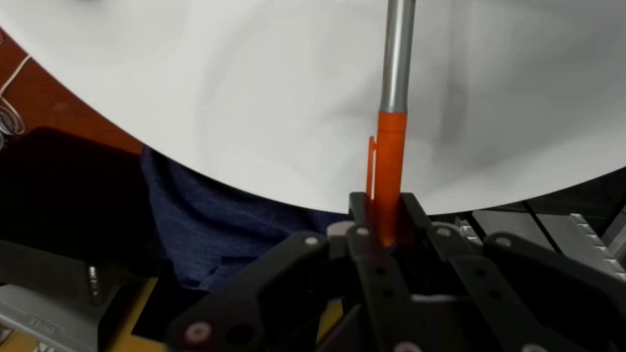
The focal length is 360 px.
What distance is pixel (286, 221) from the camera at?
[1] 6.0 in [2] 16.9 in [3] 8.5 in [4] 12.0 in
[2]

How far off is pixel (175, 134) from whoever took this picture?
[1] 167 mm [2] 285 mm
[2]

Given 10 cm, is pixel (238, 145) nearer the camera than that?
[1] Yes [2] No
[2]

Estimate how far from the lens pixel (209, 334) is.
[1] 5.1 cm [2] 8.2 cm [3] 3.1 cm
[2]

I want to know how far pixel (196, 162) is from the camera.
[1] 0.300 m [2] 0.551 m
[1]

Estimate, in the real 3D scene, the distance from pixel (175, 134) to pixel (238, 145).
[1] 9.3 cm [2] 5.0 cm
[2]

